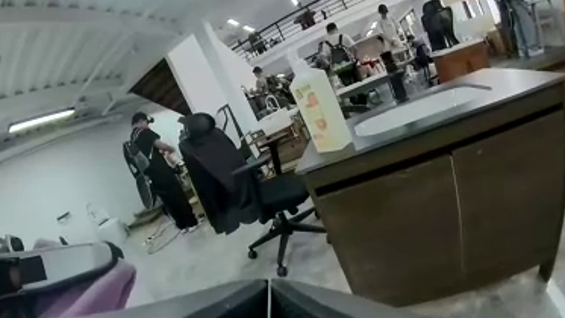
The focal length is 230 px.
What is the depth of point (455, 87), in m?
0.711
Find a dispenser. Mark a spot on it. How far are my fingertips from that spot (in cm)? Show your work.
Where the fingertips would meet: at (254, 276), depth: about 10.7 cm
Dispenser: at (323, 115), depth: about 60.2 cm
Ahead = object depth - fingertip depth = 60.2 - 10.7 = 49.5 cm
Right of the fingertips: about 15.5 cm
Down from the fingertips: about -19.8 cm
Total distance = sqrt(ahead^2 + right^2 + down^2) = sqrt(49.5^2 + 15.5^2 + (-19.8)^2) = 55.5 cm
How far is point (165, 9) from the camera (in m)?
2.788
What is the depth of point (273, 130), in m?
2.821
